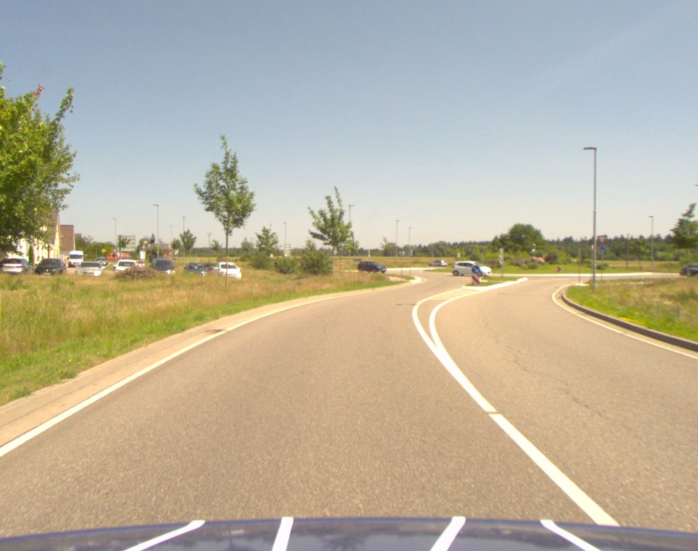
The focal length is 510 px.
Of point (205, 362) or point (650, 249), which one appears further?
point (650, 249)

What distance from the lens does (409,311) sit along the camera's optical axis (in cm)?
1780

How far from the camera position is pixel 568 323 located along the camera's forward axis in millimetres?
16099

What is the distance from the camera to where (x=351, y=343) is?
10.6 meters

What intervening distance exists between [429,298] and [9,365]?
19.9m

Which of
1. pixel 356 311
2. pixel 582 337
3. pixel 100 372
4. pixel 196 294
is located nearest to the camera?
pixel 100 372

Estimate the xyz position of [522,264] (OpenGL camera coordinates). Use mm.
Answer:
(19766, 1298, -62672)

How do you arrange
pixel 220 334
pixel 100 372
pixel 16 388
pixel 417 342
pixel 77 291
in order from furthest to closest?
pixel 77 291 > pixel 220 334 > pixel 417 342 > pixel 100 372 > pixel 16 388

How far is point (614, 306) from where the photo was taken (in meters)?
21.3

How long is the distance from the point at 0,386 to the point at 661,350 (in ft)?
41.1

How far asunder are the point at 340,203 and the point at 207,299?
879 inches

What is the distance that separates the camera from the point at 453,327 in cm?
1356

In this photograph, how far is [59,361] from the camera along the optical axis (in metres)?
7.78

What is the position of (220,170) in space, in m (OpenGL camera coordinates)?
(-6.47, 5.19, -24.18)

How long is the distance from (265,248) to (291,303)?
48298mm

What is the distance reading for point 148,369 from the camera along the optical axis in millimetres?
7723

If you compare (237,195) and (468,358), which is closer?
(468,358)

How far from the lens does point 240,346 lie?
994cm

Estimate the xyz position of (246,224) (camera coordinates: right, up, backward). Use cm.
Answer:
(-533, 256, -2484)

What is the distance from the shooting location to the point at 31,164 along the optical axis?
906cm

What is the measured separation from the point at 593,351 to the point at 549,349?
0.77 meters

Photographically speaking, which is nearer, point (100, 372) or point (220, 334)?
point (100, 372)

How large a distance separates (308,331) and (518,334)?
505 centimetres
